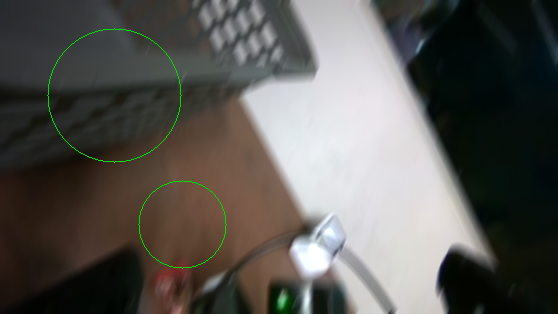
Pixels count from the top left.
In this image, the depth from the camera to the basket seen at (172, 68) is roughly 14.6 cm.
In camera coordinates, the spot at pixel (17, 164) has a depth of 26.6 cm.
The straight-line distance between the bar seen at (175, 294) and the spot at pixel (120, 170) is 17.9 cm.
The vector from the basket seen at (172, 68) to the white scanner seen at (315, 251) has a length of 60.0 cm.
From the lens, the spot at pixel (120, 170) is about 42.0 cm away.
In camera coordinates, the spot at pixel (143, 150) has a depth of 46.7 cm.
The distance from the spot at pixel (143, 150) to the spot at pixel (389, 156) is 52.6 cm.
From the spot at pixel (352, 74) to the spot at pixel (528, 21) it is 180.3 cm.
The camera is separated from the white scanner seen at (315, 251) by 67.8 cm.
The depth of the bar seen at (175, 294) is 41.4 cm.
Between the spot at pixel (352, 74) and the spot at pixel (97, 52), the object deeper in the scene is the spot at pixel (352, 74).
